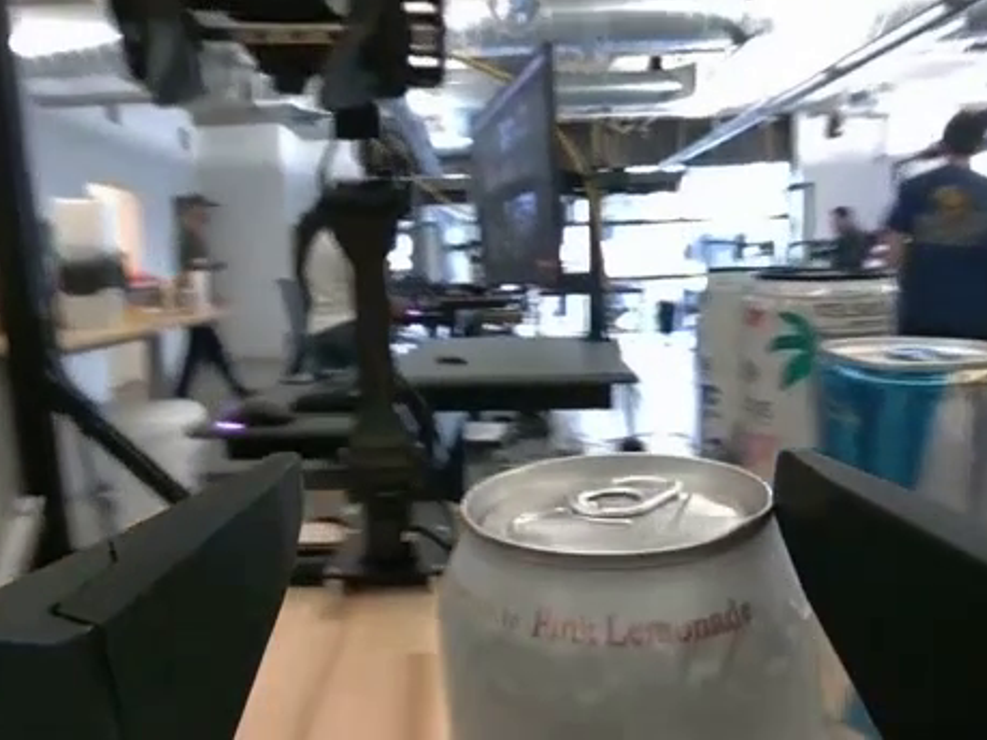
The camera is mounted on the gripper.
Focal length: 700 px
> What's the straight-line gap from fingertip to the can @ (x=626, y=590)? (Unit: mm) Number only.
22
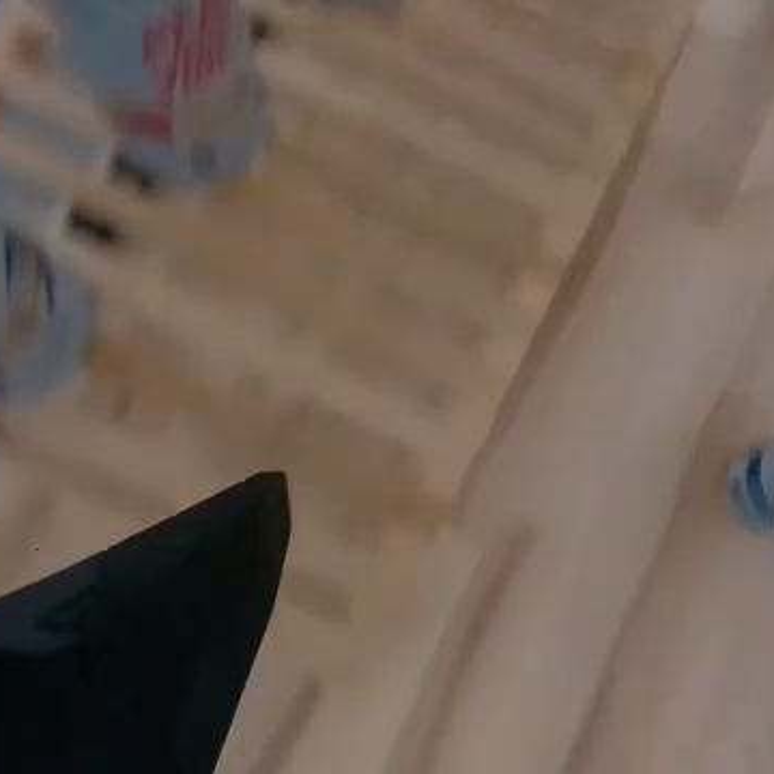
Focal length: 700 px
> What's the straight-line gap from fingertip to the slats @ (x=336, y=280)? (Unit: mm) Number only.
182
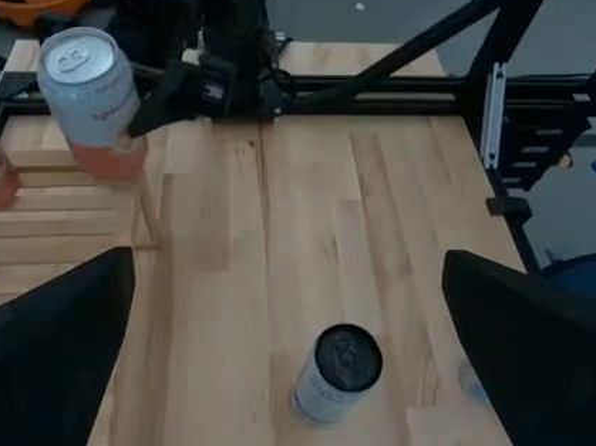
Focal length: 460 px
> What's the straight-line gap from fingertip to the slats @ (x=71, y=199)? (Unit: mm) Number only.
365
